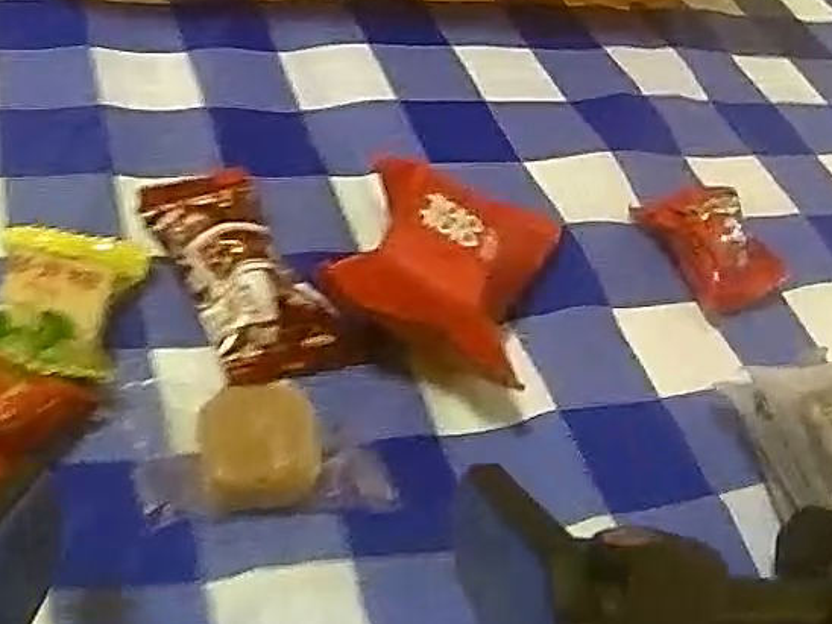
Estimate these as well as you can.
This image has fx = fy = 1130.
Determine the physical width of the small brown sweet near (x=261, y=451).
=> 22 mm
Checking: how far is the small brown sweet near (x=261, y=451) from my camera right now?
=> 201 mm
